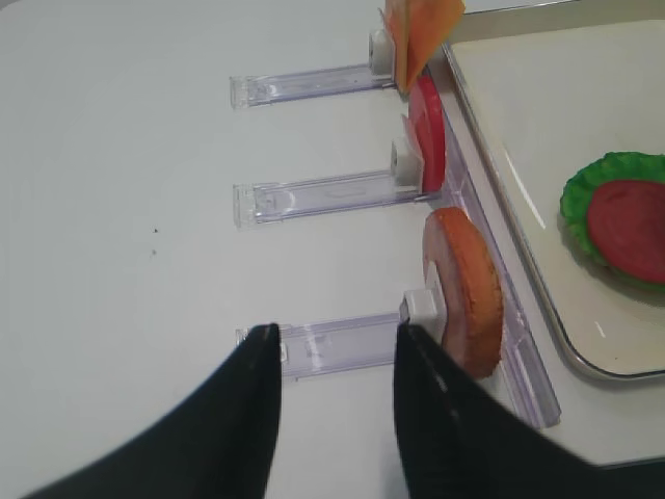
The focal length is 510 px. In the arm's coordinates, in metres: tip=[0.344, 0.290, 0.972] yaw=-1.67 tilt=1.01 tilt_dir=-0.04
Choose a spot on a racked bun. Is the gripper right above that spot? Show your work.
Racked bun: pixel (464, 292)
Where the gripper would land: (371, 494)
Error right in the picture ≈ 0.053 m
Error up in the picture ≈ 0.070 m
Picture right, in the arm's axes = (cos(yaw), sin(yaw)) = (cos(-1.67), sin(-1.67)) = (-0.099, -0.995)
Picture up, in the arm's axes = (-sin(yaw), cos(yaw)) = (0.995, -0.099)
Move = error right × picture right + error up × picture up = 0.053 × (-0.099, -0.995) + 0.070 × (0.995, -0.099) = (0.064, -0.060) m
Goal = tip + move = (0.344, 0.290) + (0.064, -0.060) = (0.408, 0.230) m
Length of the move = √(0.064² + (-0.060)²) = 0.088 m
Lined up (within 0.02 m)? 0.088 ≥ 0.02, so no
